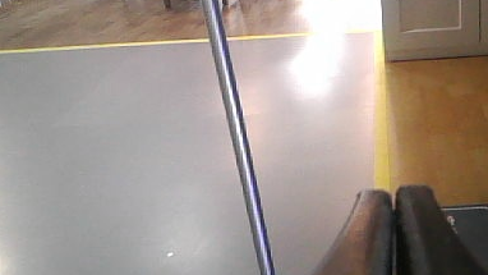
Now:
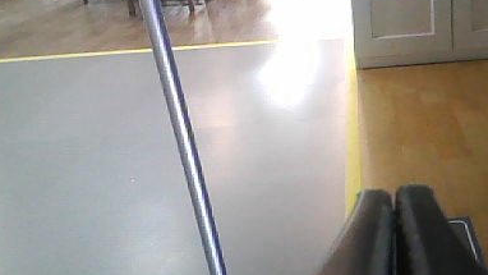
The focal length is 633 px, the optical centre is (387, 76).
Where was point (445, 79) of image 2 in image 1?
[471, 73]
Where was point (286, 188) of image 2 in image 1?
[317, 173]
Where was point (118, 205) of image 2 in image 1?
[158, 185]
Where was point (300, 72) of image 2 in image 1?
[330, 64]
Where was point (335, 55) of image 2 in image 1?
[364, 48]
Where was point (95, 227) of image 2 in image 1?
[137, 205]
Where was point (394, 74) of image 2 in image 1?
[421, 68]
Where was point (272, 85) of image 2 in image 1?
[303, 76]
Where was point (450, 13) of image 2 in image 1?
[477, 8]
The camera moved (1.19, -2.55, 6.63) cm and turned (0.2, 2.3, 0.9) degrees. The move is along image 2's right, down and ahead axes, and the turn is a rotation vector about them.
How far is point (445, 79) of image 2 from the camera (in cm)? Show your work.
In image 1: (471, 73)
Lens distortion: small
With the camera's turn undone = (471, 73) rotated by (-0.2, -2.3, -0.9) degrees = (445, 74)
Disparity in y = 74 - 79 = -5 px, too small to triangulate
Depth by eye: about 284.5 cm
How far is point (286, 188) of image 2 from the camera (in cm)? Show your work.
In image 1: (317, 173)
Lens distortion: small
With the camera's turn undone = (317, 173) rotated by (-0.2, -2.3, -0.9) degrees = (293, 177)
Disparity in y = 177 - 188 = -11 px
Pixels from centre = 177 - 76 = 101 px
Depth = (focal length * move down - pixels from centre * move ahead) / disparity = (633 * (-2.55) - 101 * 6.63) / (-11) = (-1614.15 - 669.63) / (-11) = -2283.78 / (-11) = 207.6 cm
